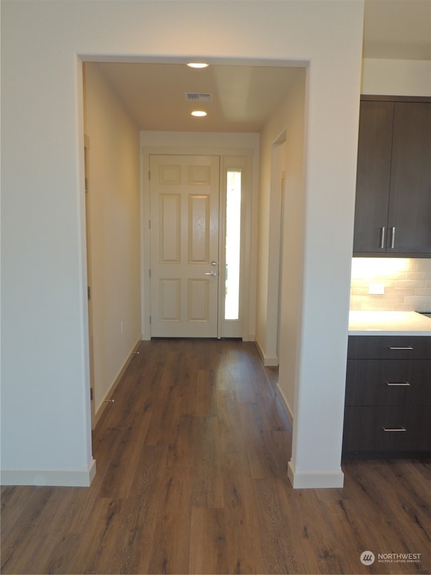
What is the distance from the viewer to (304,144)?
2.37 meters

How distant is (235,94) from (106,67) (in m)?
1.13

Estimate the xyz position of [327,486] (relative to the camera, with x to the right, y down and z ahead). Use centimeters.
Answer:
(66, 117, 257)

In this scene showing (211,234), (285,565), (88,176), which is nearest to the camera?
(285,565)

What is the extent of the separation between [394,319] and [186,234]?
3154mm

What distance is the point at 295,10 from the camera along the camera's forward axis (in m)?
2.21

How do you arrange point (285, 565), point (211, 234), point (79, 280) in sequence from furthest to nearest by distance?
point (211, 234)
point (79, 280)
point (285, 565)

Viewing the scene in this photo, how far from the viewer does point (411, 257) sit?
2.93 m

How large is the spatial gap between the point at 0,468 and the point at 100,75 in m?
2.77

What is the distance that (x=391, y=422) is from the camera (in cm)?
277

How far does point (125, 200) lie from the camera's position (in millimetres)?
4492

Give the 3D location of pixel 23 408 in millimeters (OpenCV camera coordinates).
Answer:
(-1088, 682, 2469)

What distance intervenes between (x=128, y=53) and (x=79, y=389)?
5.95ft

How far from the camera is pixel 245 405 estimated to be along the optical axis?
3.73 metres

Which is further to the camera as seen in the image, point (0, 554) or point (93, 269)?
point (93, 269)

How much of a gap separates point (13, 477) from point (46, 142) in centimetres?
189

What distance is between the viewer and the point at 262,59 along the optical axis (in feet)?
7.36

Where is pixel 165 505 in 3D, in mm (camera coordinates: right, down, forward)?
(-274, 1190, 2379)

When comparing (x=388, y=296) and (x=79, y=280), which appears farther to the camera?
(x=388, y=296)

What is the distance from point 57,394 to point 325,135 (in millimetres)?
2041

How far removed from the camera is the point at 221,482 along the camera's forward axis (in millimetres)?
2609

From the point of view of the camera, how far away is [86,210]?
3.07m

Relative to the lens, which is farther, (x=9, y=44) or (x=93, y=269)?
(x=93, y=269)
